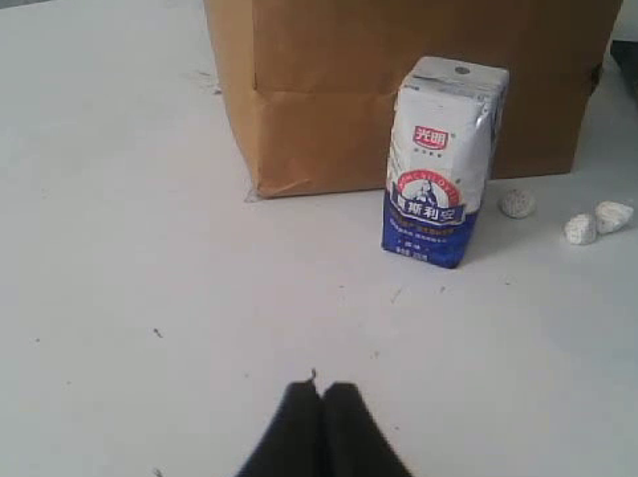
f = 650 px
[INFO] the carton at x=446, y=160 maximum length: 10.7 centimetres
